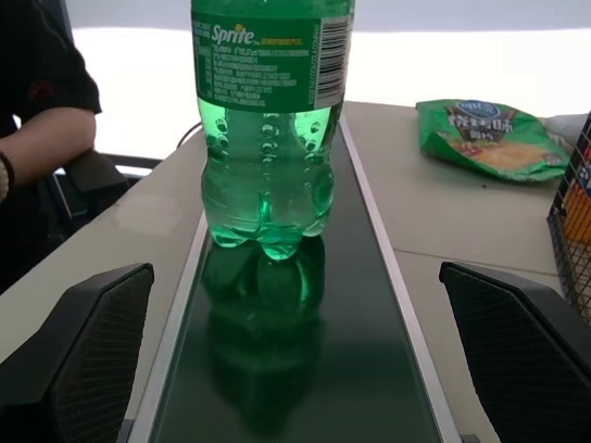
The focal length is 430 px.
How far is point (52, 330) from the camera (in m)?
0.066
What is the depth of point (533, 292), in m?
0.074
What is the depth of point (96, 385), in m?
0.068
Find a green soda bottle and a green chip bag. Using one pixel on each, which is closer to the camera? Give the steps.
Green soda bottle: pixel (272, 32), depth: about 16.0 cm
Green chip bag: pixel (495, 140), depth: about 45.3 cm
Depths: 16.0 < 45.3
Closer to the camera: green soda bottle
